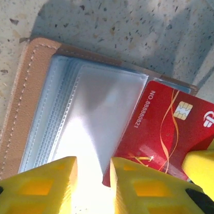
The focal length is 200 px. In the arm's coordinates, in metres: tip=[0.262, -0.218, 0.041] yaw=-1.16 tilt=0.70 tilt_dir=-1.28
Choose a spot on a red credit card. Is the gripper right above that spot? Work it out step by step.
Red credit card: at (167, 130)
Going straight down, the gripper lands at: (72, 145)
Gap right in the image ≈ 0.062 m
Gap up in the image ≈ -0.012 m, after correcting for the viewing angle (in raw pixels, the point is above the landing spot)
Image right, in the arm's axes = (cos(yaw), sin(yaw)) = (cos(-1.16), sin(-1.16)) = (0.399, -0.917)
Image up, in the arm's axes = (-sin(yaw), cos(yaw)) = (0.917, 0.399)
Move = gap right * image right + gap up * image up = 0.062 * (0.399, -0.917) + (-0.012) * (0.917, 0.399) = (0.014, -0.062) m
Target = tip + move = (0.262, -0.218) + (0.014, -0.062) = (0.276, -0.280) m
Distance to move = sqrt(0.014^2 + (-0.062)^2) = 0.064 m
Lined up (within 0.02 m)? 0.064 >= 0.02, so no
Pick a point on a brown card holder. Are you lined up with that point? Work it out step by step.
Brown card holder: at (17, 125)
Going straight down, the gripper lands at: (72, 145)
Gap right in the image ≈ -0.022 m
Gap up in the image ≈ 0.018 m
Image right, in the arm's axes = (cos(yaw), sin(yaw)) = (cos(-1.16), sin(-1.16)) = (0.399, -0.917)
Image up, in the arm's axes = (-sin(yaw), cos(yaw)) = (0.917, 0.399)
Move = gap right * image right + gap up * image up = -0.022 * (0.399, -0.917) + 0.018 * (0.917, 0.399) = (0.008, 0.027) m
Target = tip + move = (0.262, -0.218) + (0.008, 0.027) = (0.270, -0.191) m
Distance to move = sqrt(0.008^2 + 0.027^2) = 0.028 m
Lined up (within 0.02 m)? 0.028 >= 0.02, so no
